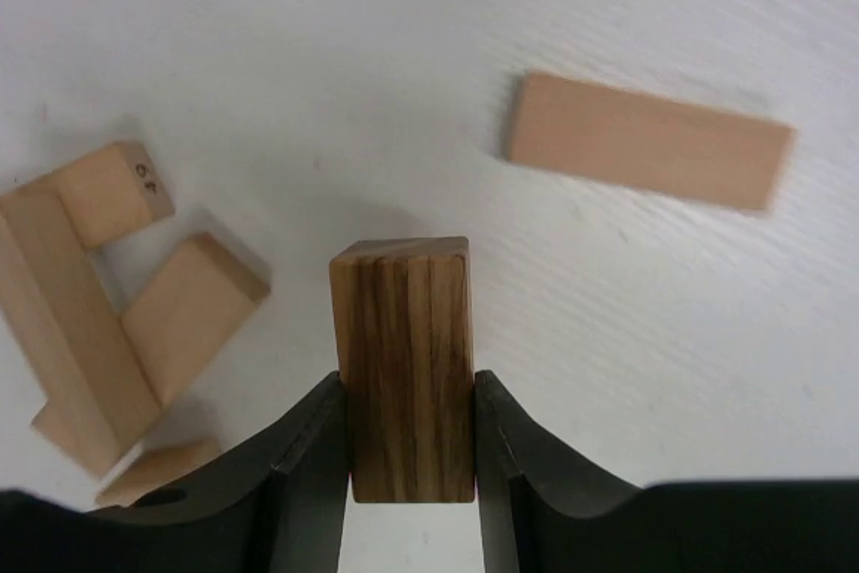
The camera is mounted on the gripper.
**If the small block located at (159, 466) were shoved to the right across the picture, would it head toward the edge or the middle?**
the middle

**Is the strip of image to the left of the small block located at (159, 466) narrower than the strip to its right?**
yes

